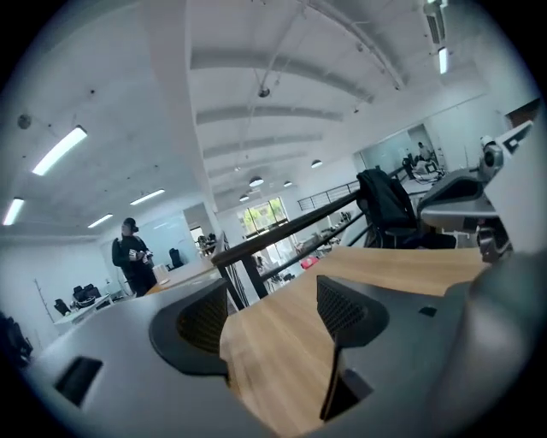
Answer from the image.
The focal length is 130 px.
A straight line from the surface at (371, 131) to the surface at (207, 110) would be 299.1 inches long.
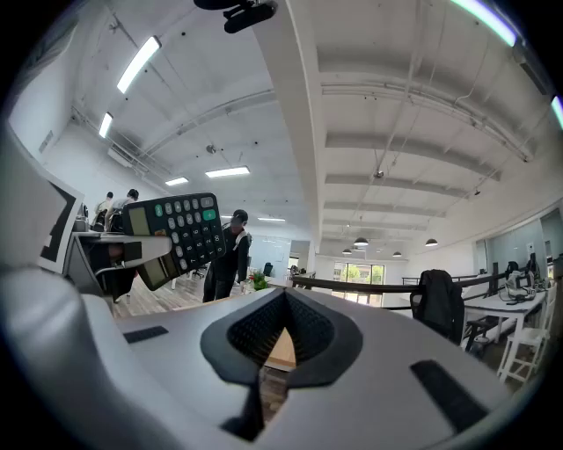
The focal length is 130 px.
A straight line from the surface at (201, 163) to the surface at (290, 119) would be 177.3 inches long.
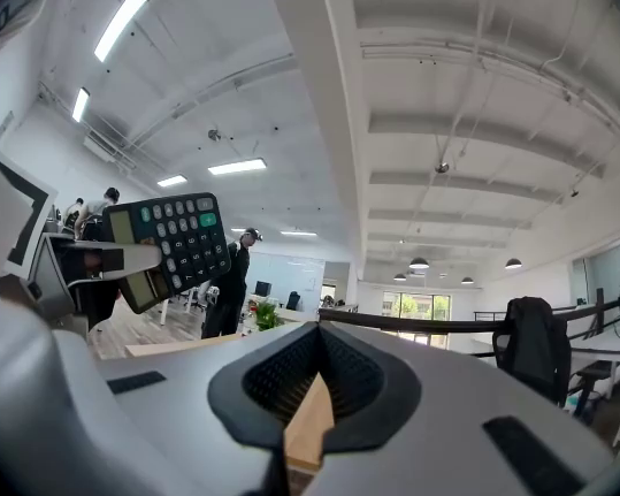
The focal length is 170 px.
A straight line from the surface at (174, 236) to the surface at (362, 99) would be 108.6 inches long.
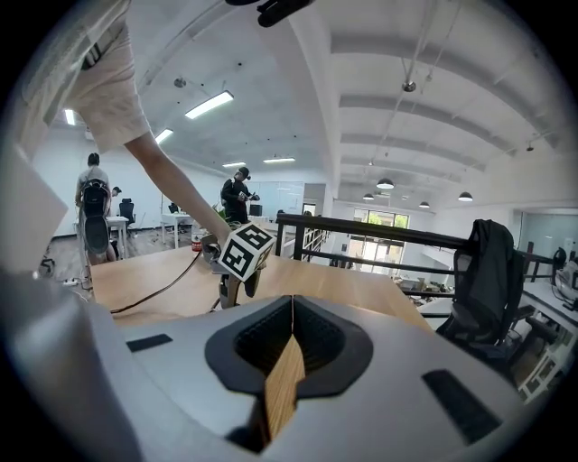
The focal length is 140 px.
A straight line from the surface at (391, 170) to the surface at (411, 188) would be 72.1 inches long.
